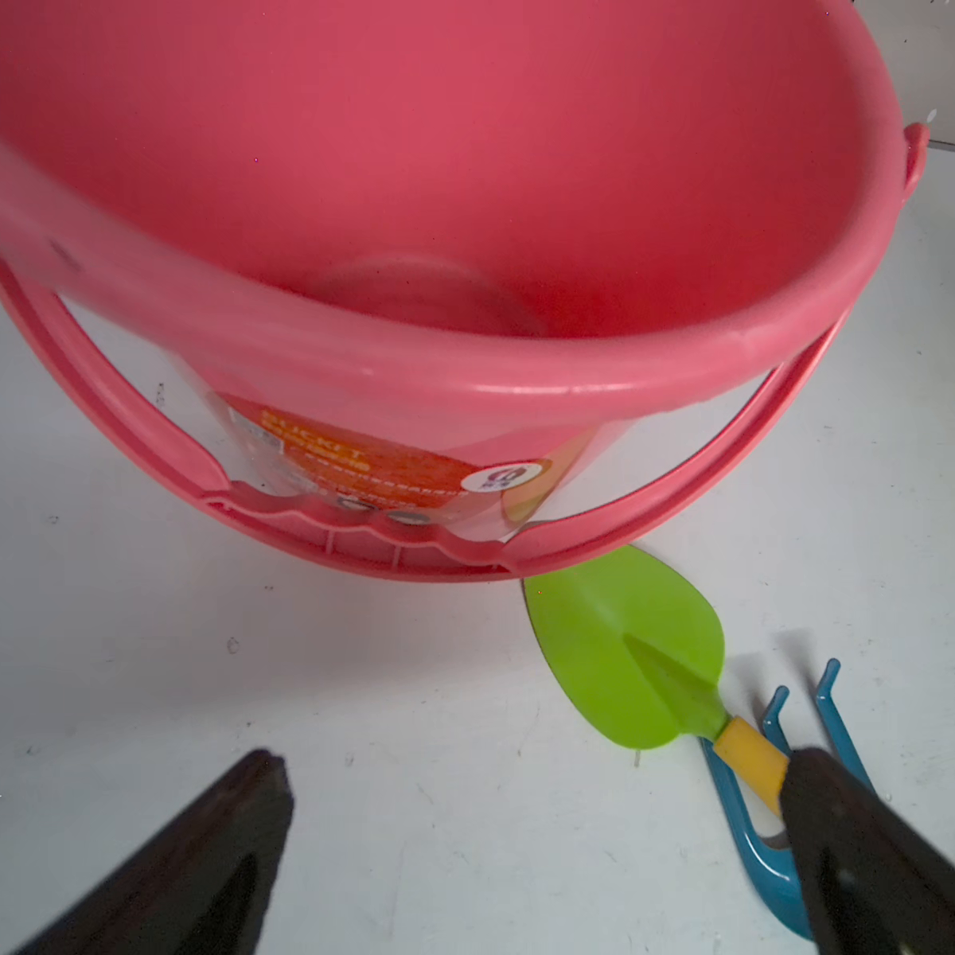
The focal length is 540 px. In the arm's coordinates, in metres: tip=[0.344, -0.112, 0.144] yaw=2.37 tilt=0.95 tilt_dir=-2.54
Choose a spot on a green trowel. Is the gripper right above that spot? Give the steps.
Green trowel: at (620, 652)
Spot straight below the gripper: (450, 759)
Error right in the image ≈ 0.073 m
Error up in the image ≈ 0.039 m
Image right, in the arm's axes = (cos(yaw), sin(yaw)) = (cos(2.37), sin(2.37)) = (-0.717, 0.697)
Image up, in the arm's axes = (-sin(yaw), cos(yaw)) = (-0.697, -0.717)
Move = error right × image right + error up × image up = 0.073 × (-0.717, 0.697) + 0.039 × (-0.697, -0.717) = (-0.080, 0.023) m
New position = tip + move = (0.344, -0.112) + (-0.080, 0.023) = (0.264, -0.089) m
Length of the move = √((-0.080)² + 0.023²) = 0.083 m
Lined up (within 0.02 m)? 0.083 ≥ 0.02, so no
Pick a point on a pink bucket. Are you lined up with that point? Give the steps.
Pink bucket: at (446, 364)
Spot straight below the gripper: (450, 759)
Error right in the image ≈ -0.024 m
Error up in the image ≈ 0.045 m
Image right, in the arm's axes = (cos(yaw), sin(yaw)) = (cos(2.37), sin(2.37)) = (-0.717, 0.697)
Image up, in the arm's axes = (-sin(yaw), cos(yaw)) = (-0.697, -0.717)
Move = error right × image right + error up × image up = -0.024 × (-0.717, 0.697) + 0.045 × (-0.697, -0.717) = (-0.014, -0.049) m
New position = tip + move = (0.344, -0.112) + (-0.014, -0.049) = (0.330, -0.161) m
Length of the move = √((-0.014)² + (-0.049)²) = 0.051 m
Lined up (within 0.02 m)? 0.051 ≥ 0.02, so no
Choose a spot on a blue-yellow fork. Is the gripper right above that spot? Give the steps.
Blue-yellow fork: at (750, 836)
Spot straight below the gripper: (450, 759)
Error right in the image ≈ 0.127 m
Error up in the image ≈ -0.029 m
Image right, in the arm's axes = (cos(yaw), sin(yaw)) = (cos(2.37), sin(2.37)) = (-0.717, 0.697)
Image up, in the arm's axes = (-sin(yaw), cos(yaw)) = (-0.697, -0.717)
Move = error right × image right + error up × image up = 0.127 × (-0.717, 0.697) + (-0.029) × (-0.697, -0.717) = (-0.071, 0.109) m
New position = tip + move = (0.344, -0.112) + (-0.071, 0.109) = (0.273, -0.003) m
Length of the move = √((-0.071)² + 0.109²) = 0.130 m
Lined up (within 0.02 m)? 0.130 ≥ 0.02, so no
